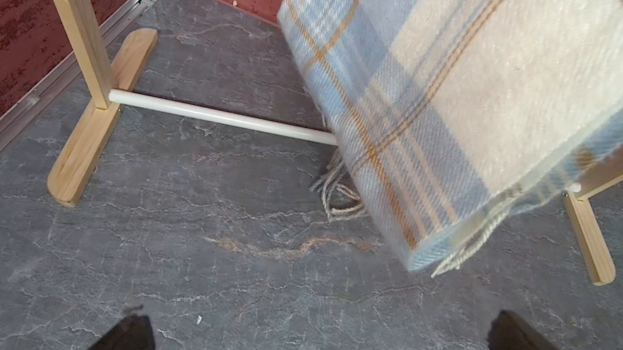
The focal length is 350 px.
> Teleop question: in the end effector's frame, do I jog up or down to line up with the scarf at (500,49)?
up
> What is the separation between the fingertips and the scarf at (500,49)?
147 millimeters
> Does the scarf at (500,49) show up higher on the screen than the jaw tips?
yes
